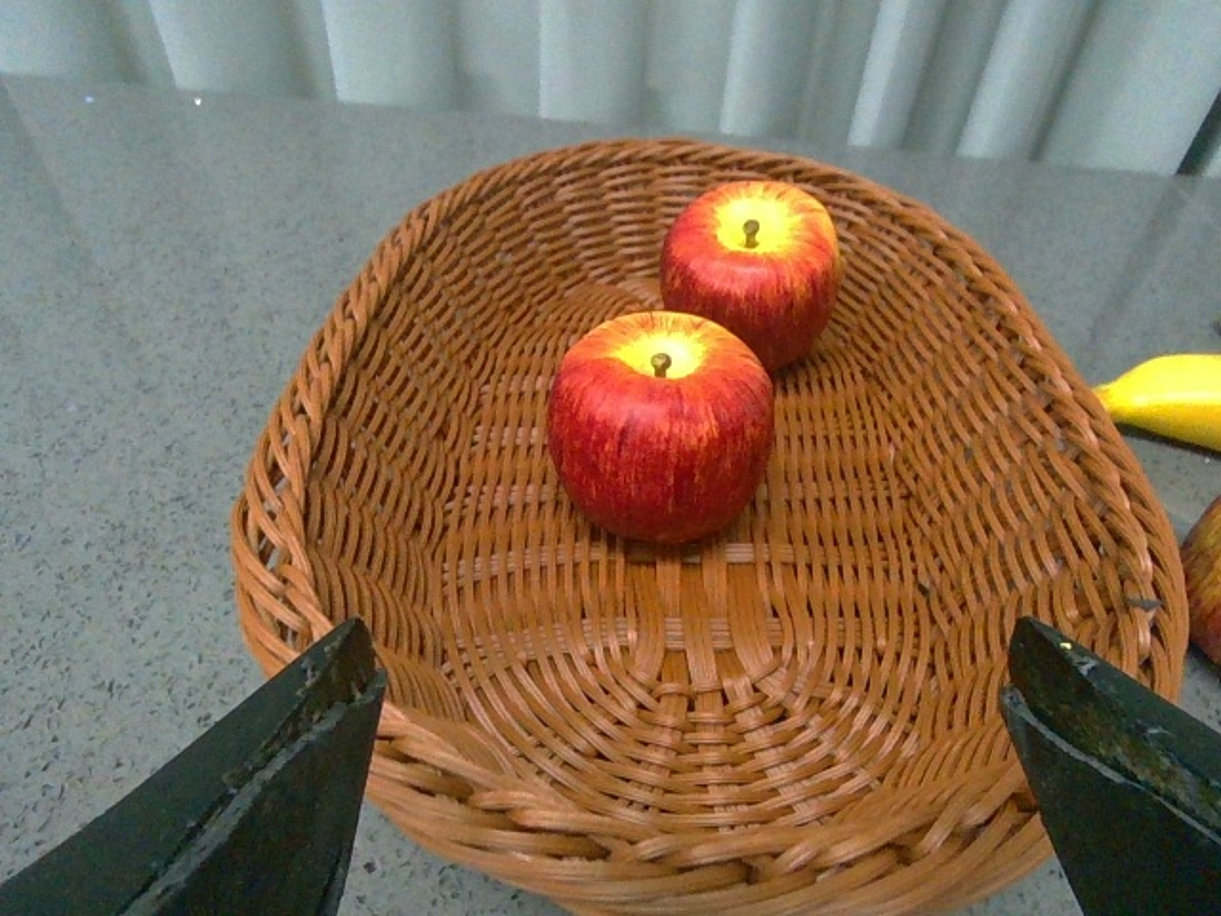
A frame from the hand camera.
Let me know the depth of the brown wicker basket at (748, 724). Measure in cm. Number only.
20.5

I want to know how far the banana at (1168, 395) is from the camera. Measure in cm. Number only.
30.4

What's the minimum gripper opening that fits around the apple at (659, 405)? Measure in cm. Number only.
6.7

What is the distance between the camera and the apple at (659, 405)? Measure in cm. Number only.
21.3

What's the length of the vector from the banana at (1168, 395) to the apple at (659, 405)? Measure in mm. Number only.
231

